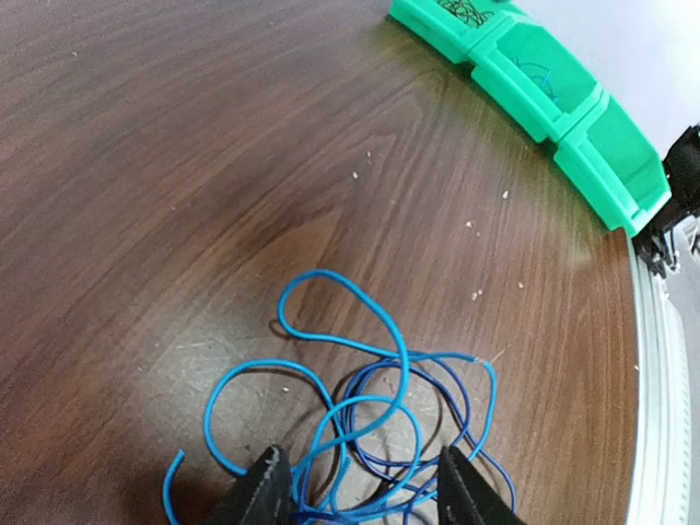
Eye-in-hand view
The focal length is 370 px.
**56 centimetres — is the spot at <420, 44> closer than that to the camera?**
yes

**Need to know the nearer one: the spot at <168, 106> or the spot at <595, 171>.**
the spot at <168, 106>

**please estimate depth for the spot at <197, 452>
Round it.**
10 centimetres

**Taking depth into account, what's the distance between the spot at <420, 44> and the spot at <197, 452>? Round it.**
39 centimetres

